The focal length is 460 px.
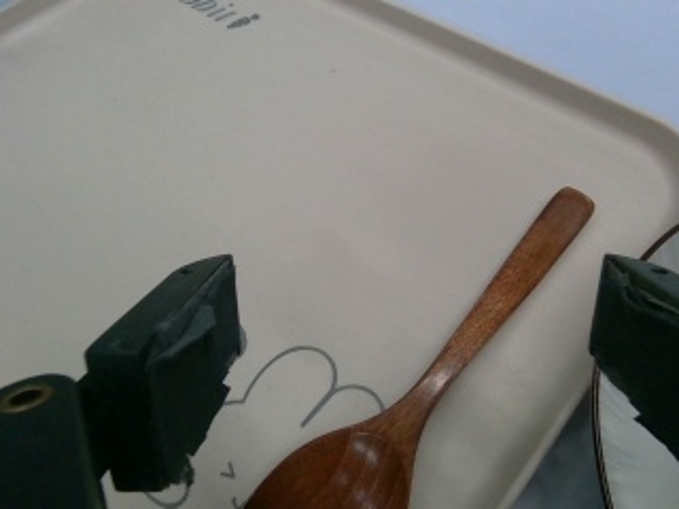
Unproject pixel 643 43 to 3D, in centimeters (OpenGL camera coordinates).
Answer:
(15.6, 10.8, -22.2)

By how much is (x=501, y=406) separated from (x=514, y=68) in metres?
0.157

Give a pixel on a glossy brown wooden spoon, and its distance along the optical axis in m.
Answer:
(438, 382), 0.148 m

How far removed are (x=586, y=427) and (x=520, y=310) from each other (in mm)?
43

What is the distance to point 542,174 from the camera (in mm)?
189

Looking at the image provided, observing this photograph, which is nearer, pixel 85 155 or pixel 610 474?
pixel 610 474

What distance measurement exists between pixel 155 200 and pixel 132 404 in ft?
0.544

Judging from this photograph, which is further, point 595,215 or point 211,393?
point 595,215

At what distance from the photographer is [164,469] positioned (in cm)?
7.0

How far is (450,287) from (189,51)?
20.5cm

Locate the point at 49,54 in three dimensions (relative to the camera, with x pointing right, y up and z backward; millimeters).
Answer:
(-172, 120, -289)

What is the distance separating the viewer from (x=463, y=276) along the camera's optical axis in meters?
0.172

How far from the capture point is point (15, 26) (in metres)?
0.304

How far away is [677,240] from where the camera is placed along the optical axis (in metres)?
0.136

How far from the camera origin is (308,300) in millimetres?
178

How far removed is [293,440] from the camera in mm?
153

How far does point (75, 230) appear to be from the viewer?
0.707 feet

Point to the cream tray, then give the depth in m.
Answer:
(141, 160), 0.231 m

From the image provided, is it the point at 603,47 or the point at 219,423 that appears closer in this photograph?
the point at 219,423
